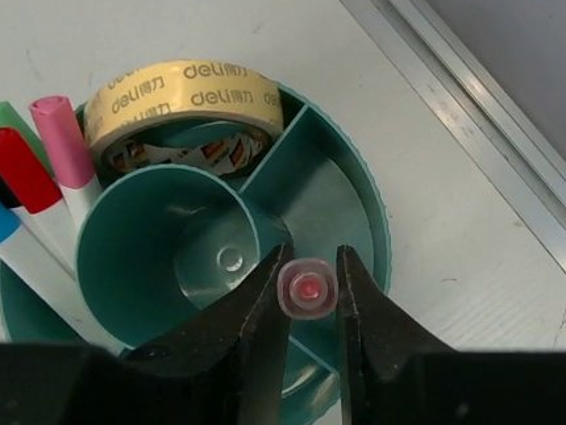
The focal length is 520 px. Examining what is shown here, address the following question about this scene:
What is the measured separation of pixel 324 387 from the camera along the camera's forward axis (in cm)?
19.8

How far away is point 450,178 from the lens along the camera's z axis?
0.916ft

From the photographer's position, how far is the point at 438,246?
0.908 ft

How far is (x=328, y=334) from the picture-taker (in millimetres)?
197

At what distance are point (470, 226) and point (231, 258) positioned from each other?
0.130 m

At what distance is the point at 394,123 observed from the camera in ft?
0.940

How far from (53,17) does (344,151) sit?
214 mm

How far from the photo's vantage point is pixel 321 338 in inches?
7.61

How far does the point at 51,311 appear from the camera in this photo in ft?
0.727

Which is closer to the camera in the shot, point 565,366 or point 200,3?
point 565,366

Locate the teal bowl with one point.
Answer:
[369, 208]

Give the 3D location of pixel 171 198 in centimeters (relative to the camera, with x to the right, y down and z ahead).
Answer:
(-4.5, -0.6, 21.9)

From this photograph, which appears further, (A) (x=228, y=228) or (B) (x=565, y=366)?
(A) (x=228, y=228)

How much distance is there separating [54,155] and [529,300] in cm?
23.7

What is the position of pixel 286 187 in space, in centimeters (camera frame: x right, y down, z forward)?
(0.2, -1.2, 25.5)

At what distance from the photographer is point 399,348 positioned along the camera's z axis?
0.078m

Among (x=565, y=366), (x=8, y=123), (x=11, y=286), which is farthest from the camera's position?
(x=11, y=286)

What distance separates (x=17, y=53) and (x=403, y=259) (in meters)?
0.257
